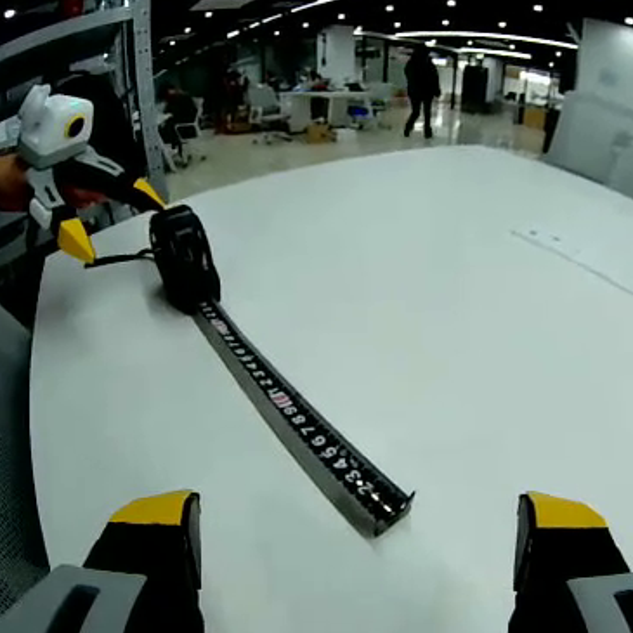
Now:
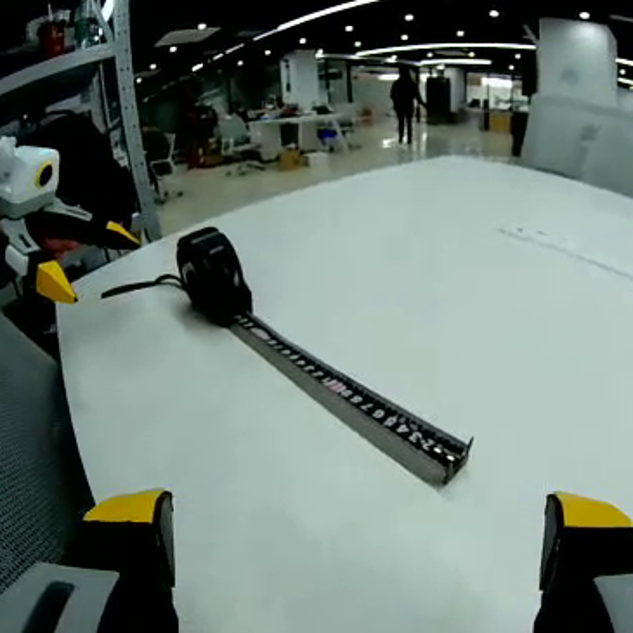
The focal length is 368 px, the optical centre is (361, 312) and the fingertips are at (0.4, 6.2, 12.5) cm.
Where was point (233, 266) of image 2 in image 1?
[200, 249]
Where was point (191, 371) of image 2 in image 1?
[149, 361]
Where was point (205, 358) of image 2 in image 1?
[163, 347]
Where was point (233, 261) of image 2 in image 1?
[201, 244]
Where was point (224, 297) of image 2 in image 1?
[190, 282]
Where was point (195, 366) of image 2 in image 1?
[153, 355]
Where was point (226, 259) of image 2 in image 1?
[192, 242]
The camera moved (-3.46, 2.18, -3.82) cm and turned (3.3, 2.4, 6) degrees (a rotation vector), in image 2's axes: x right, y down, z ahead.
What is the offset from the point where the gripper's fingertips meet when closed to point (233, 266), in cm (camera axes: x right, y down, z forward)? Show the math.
Match in image 1: (200, 249)
Lens distortion: too large to triangulate
Depth by eye ≈ 33.2 cm
Right of the camera ≈ -12.2 cm
Down from the camera ≈ -4.4 cm
From the fingertips = (right, down, depth) - fingertips = (-12.2, -4.4, 33.2) - (0.4, 6.2, 12.5) = (-12.6, -10.6, 20.7) cm
Between the fingers? no
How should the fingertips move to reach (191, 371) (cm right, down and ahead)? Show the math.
Match in image 1: (149, 361)
Lens distortion: too large to triangulate
Depth by eye ≈ 28.5 cm
Right of the camera ≈ -14.4 cm
Down from the camera ≈ 5.0 cm
From the fingertips = (right, down, depth) - fingertips = (-14.4, 5.0, 28.5) - (0.4, 6.2, 12.5) = (-14.8, -1.2, 16.0) cm
Between the fingers? no
